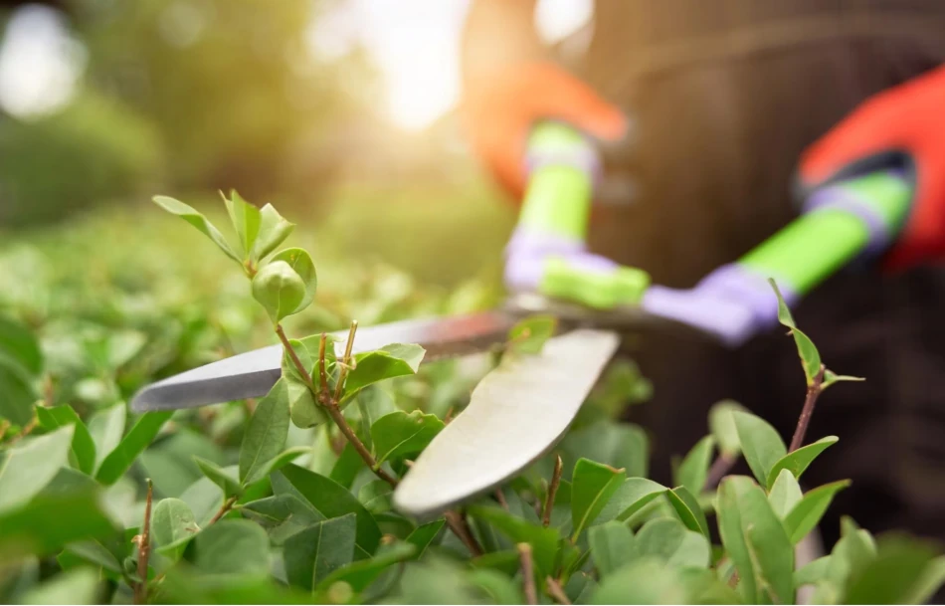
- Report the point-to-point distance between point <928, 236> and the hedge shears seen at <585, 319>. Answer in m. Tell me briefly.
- Somewhere around 0.262 m.
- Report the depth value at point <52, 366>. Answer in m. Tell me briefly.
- Maybe 0.378 m.
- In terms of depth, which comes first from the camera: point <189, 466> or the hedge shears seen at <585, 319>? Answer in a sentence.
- Point <189, 466> is closer to the camera.
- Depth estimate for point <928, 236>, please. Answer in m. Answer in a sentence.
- I'd say 0.547 m.
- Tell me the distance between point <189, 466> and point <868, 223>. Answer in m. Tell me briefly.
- Straight line: 0.429 m.
